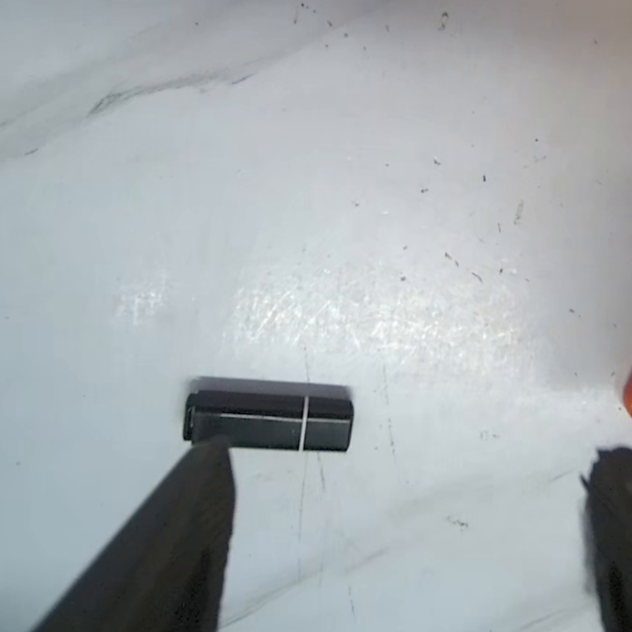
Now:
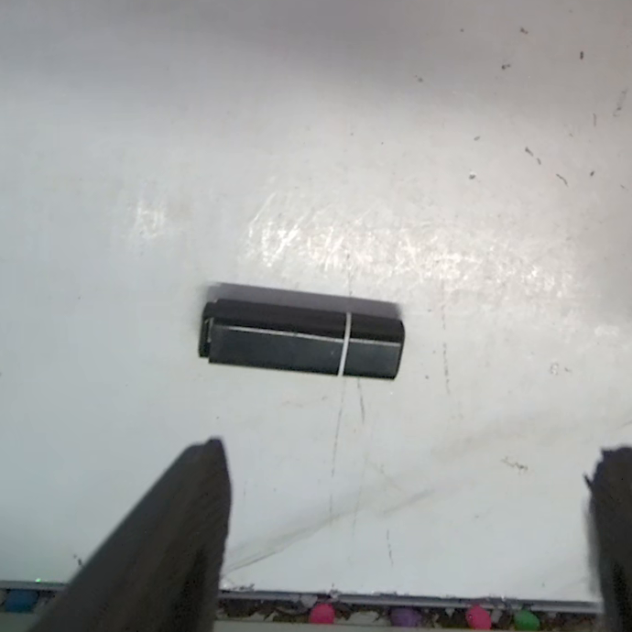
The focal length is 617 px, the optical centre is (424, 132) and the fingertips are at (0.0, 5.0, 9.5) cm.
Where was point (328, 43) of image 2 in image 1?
[282, 180]
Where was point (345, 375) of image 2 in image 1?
[306, 449]
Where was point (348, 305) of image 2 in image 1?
[306, 389]
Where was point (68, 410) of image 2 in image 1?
[72, 492]
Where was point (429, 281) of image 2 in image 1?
[373, 366]
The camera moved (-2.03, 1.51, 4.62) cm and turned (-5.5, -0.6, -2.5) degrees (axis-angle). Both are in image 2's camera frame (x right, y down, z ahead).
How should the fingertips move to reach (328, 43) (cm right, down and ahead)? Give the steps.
Match in image 1: (282, 180)
Lens distortion: small, but non-square pixels can throw off triangulation
Depth by eye ≈ 16.1 cm
Right of the camera = (x − centre x) × depth ÷ focal length = (328 − 424) × 16.1 ÷ 617 = -2.5 cm
Down from the camera = (y − centre y) × depth ÷ focal length = (43 − 132) × 16.1 ÷ 617 = -2.3 cm
From the fingertips = (right, down, depth) − fingertips = (-2.5, -2.3, 16.1) − (0.0, 5.0, 9.5) = (-2.5, -7.3, 6.6) cm
Is that point where the fingertips would close? no
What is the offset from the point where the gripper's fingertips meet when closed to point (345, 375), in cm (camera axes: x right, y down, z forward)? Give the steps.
Match in image 1: (306, 449)
Lens distortion: small
Without the rotation = (306, 449) rotated by (5.5, 0.6, 2.5) degrees = (306, 372)
Shift in x = 306 − 345 = -39 px
Pixels from centre = 306 − 424 = -118 px
Depth = (focal length × move right − pixels from centre × move ahead) ÷ shift = (617 × (-2.03) − (-118) × 4.62) ÷ (-39) = (-1252.51 − (-545.16)) ÷ (-39) = -707.35 ÷ (-39) = 18.1 cm
Right of the camera ≈ -2.3 cm
Down from the camera ≈ 6.7 cm
From the fingertips = (right, down, depth) − fingertips = (-2.3, 6.7, 18.1) − (0.0, 5.0, 9.5) = (-2.3, 1.7, 8.6) cm
Is that point where the fingertips would close? no
